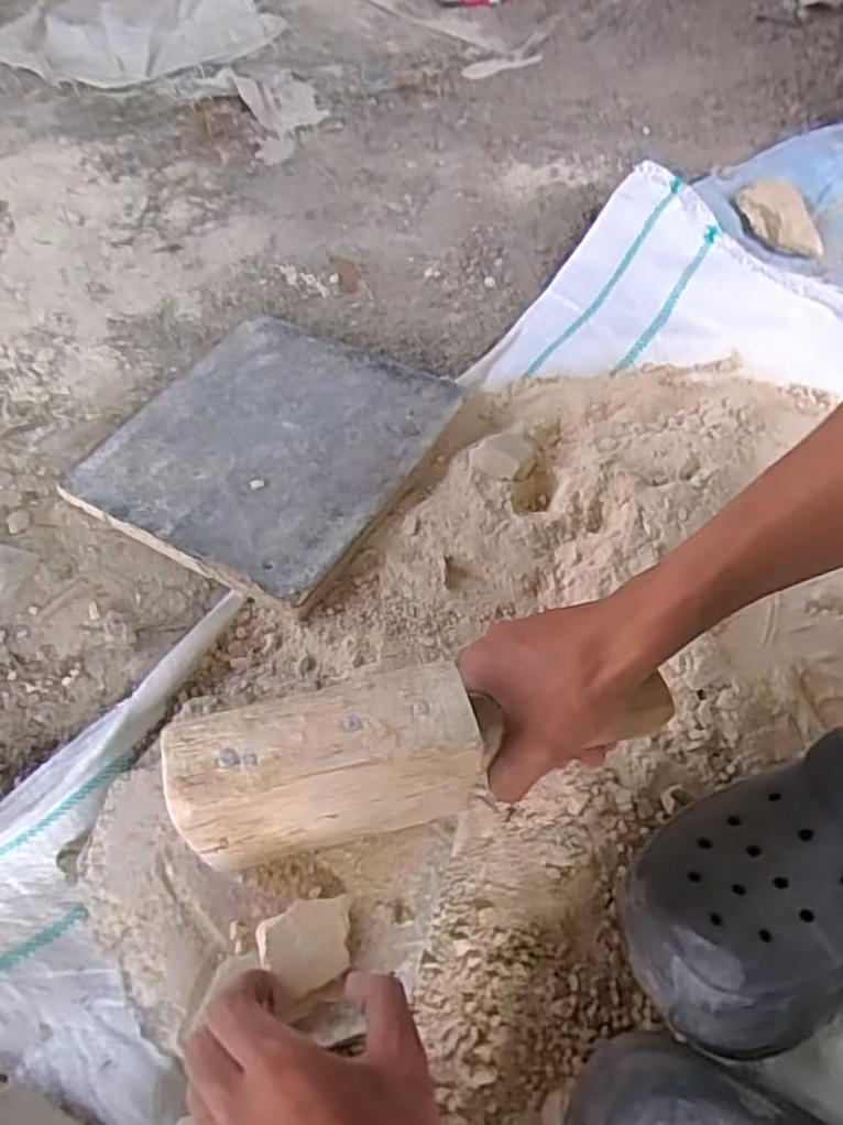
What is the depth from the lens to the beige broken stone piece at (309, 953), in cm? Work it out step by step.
Edge pixels: (299, 900), (299, 999)
True size across the view ≈ 4.9 cm
Apparent size = 999 - 900 = 99 px
Focal length ≈ 760 px
Depth = focal length · true size / apparent size = 760 · 4.9 / 99 = 37.6 cm
